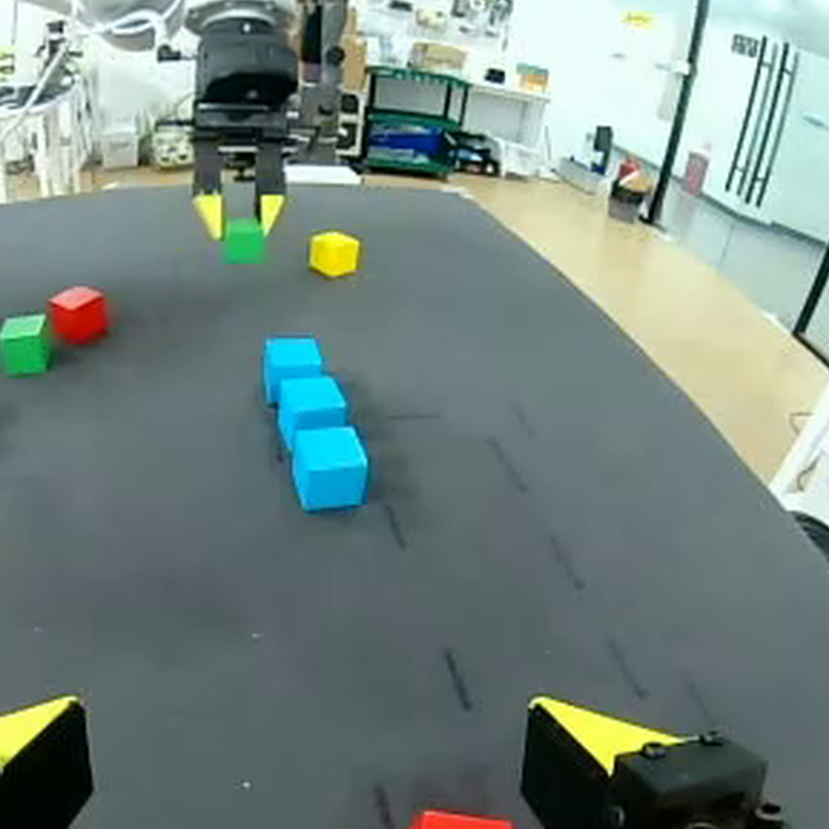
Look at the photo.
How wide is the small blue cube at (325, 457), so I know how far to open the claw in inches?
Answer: 1.4 in.
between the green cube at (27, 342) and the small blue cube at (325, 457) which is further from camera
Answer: The green cube.
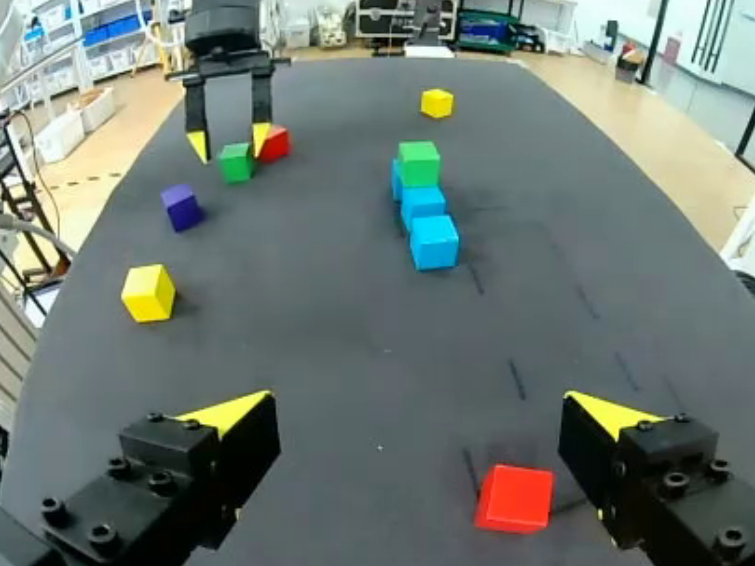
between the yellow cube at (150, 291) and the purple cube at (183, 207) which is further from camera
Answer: The purple cube.
